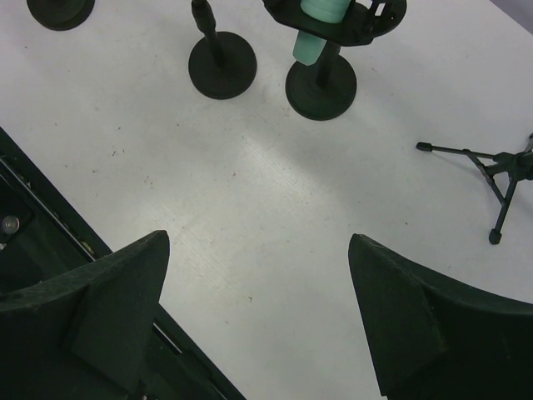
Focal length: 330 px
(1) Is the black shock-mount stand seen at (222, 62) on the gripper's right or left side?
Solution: left
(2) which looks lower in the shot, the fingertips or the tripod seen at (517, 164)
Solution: the fingertips
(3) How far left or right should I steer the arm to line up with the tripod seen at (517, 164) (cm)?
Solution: right: 31.6
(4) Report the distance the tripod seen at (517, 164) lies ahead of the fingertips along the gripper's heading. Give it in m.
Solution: 0.210
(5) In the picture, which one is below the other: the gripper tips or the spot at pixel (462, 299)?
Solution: the spot at pixel (462, 299)
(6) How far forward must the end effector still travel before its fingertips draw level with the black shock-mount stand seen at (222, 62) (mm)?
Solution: 413
